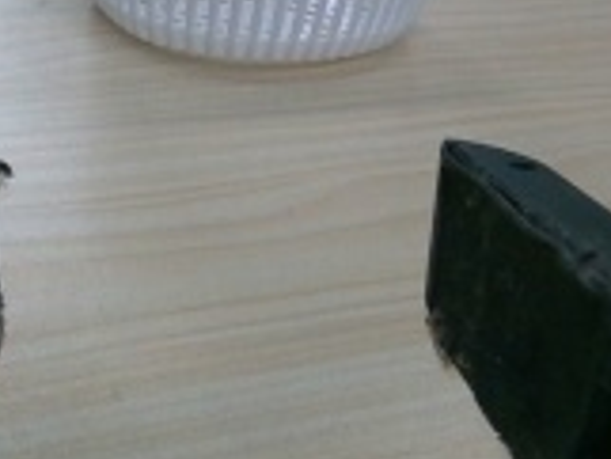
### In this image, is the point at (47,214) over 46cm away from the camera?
No

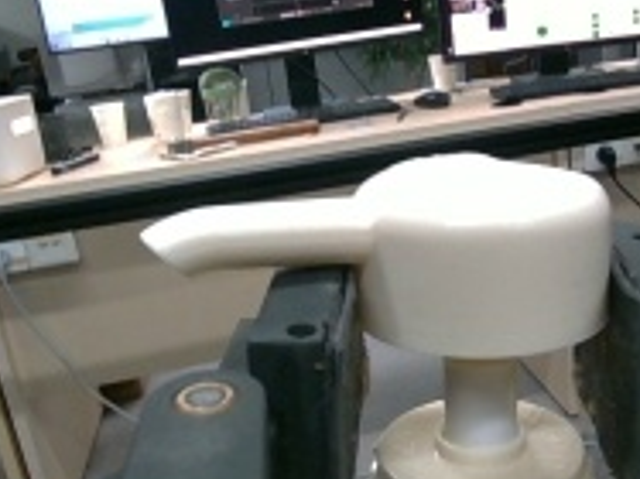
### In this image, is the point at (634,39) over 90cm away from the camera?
Yes

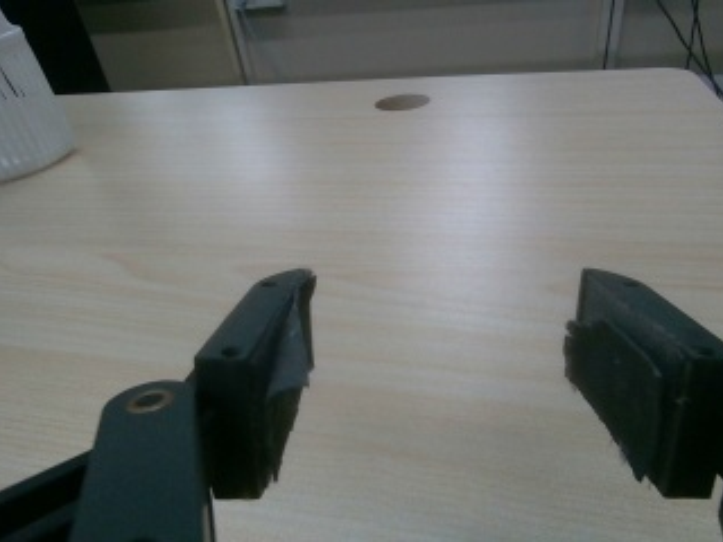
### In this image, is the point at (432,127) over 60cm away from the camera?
No

